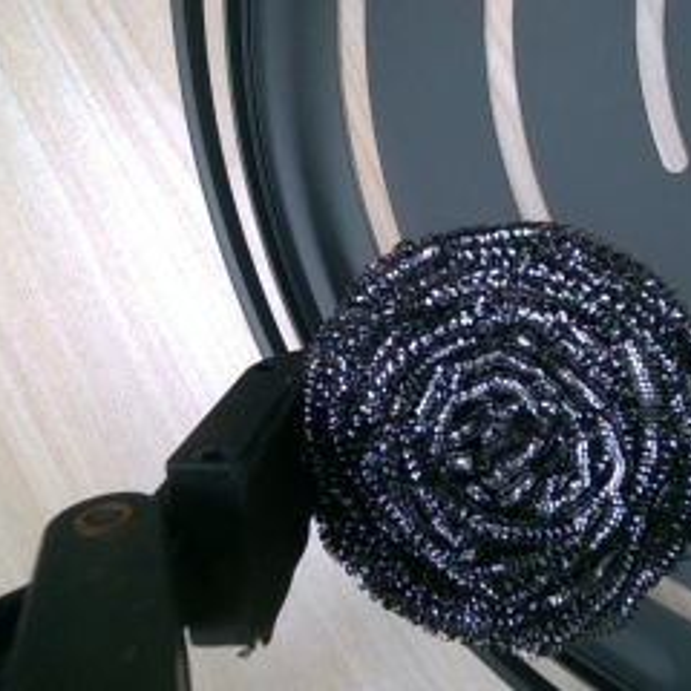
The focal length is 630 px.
The true width of the round steel wool scourer is 5.4 cm.
